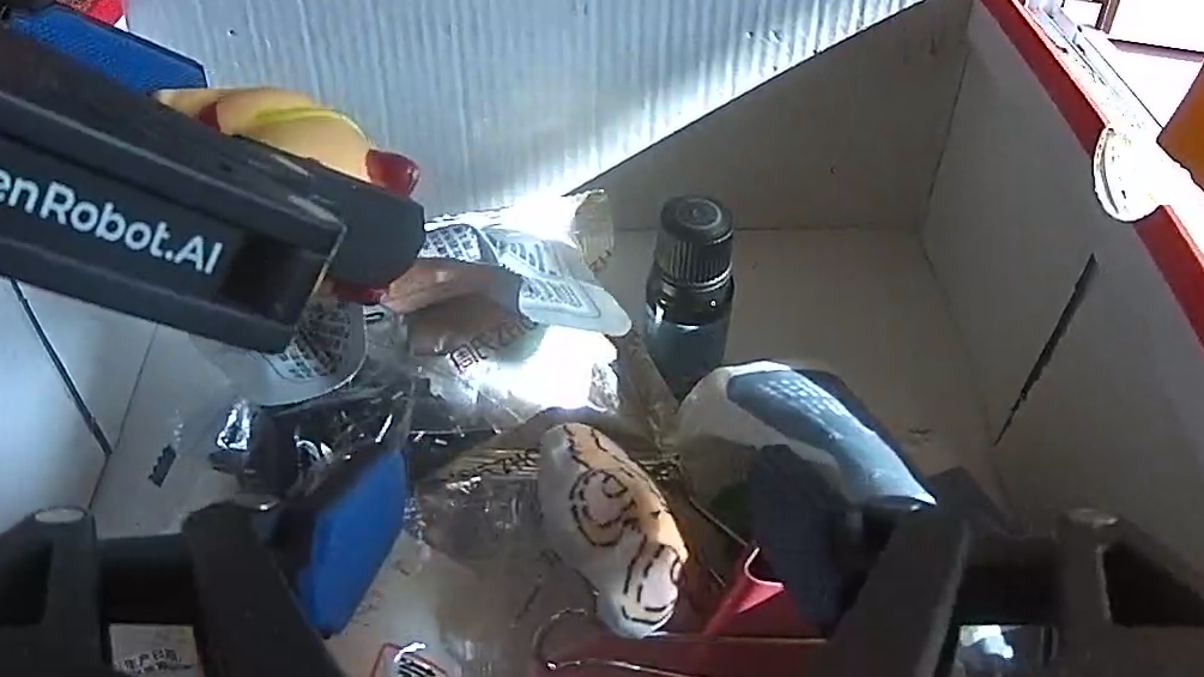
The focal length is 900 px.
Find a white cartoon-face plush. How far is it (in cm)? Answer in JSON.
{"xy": [615, 544], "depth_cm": 17.5}
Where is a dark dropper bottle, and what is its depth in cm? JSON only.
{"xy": [690, 277], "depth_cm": 23.4}
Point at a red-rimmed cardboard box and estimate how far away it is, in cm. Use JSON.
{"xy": [1147, 348], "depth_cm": 16.6}
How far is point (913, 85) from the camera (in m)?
0.28
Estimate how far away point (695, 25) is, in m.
0.27
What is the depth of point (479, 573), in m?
0.19
